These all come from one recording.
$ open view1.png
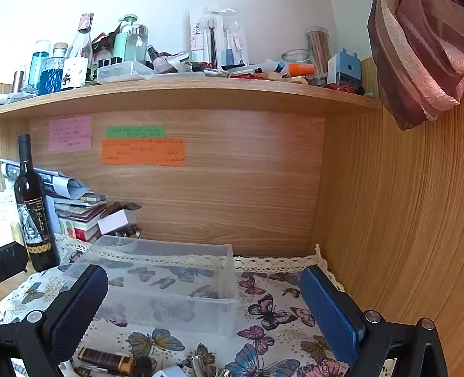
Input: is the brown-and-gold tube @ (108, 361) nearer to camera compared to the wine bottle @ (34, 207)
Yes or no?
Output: Yes
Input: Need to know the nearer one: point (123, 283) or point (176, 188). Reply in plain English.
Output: Point (123, 283) is in front.
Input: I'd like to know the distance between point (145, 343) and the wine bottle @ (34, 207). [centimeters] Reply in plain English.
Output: My estimate is 32.5 centimeters.
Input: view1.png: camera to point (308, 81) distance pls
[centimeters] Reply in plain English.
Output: Estimated at 28.7 centimeters.
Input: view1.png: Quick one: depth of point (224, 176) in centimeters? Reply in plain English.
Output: I'd say 50.8 centimeters.
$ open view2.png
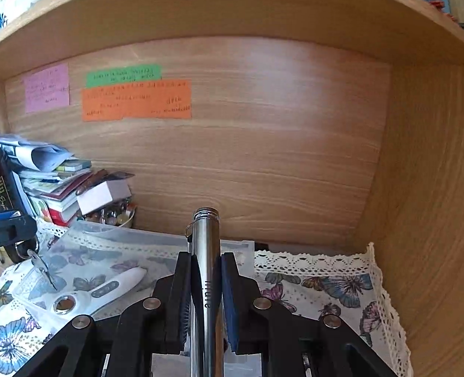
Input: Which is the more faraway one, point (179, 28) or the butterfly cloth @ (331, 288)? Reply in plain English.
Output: Looks like the butterfly cloth @ (331, 288).
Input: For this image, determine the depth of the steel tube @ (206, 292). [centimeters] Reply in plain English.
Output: It's 10.2 centimeters away.
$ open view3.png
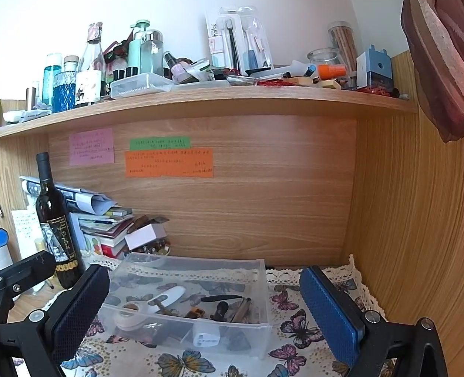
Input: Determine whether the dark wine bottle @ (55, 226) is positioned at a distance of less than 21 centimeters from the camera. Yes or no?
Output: No
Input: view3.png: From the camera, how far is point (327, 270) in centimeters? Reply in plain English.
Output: Looks like 42.9 centimeters.
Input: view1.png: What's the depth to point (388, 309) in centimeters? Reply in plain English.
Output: That's 22.2 centimeters.
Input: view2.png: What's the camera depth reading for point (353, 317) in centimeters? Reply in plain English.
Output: Roughly 24.6 centimeters from the viewpoint.
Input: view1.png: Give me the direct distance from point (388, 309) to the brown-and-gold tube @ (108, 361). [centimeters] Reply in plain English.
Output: 36.5 centimeters
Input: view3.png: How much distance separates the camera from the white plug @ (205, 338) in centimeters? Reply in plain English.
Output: Estimated at 25.0 centimeters.
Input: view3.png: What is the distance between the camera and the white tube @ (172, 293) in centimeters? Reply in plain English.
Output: 36.7 centimeters, roughly.
